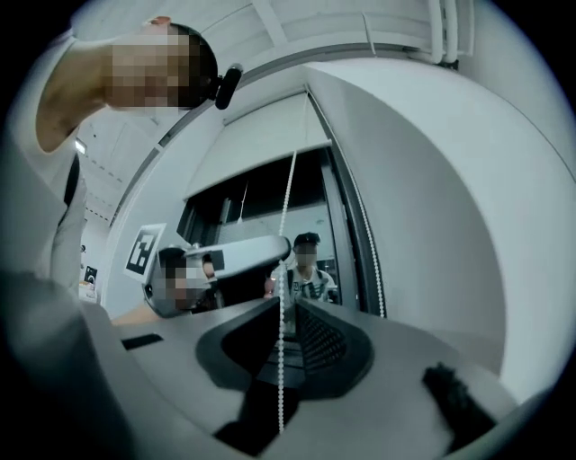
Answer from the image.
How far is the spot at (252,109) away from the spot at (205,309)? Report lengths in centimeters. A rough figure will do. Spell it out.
one hundred thirty-two centimetres
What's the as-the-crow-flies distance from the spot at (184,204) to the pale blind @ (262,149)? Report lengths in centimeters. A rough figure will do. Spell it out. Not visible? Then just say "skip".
forty-nine centimetres
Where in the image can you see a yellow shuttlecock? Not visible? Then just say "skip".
skip
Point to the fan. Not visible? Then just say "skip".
skip
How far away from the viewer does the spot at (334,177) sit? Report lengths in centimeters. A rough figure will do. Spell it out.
forty-one centimetres
